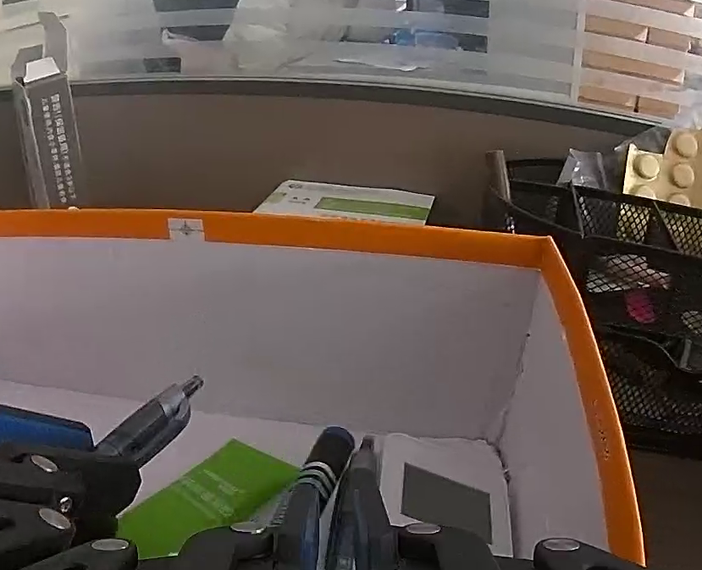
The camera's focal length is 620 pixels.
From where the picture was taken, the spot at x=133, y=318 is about 271 mm away.
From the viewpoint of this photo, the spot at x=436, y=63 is 338 mm away.
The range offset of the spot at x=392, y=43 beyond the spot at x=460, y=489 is 114 mm.
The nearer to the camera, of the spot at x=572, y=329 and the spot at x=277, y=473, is the spot at x=572, y=329.
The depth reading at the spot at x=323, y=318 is 257 mm.
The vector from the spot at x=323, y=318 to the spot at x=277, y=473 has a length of 67 mm.
